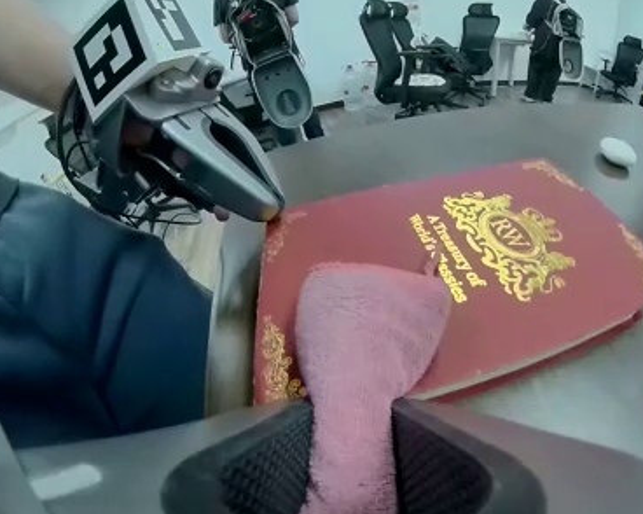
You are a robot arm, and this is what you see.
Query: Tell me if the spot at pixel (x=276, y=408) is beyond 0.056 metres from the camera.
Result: Yes
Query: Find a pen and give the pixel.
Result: The camera can't see the pen from here.
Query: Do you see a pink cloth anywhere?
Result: Yes
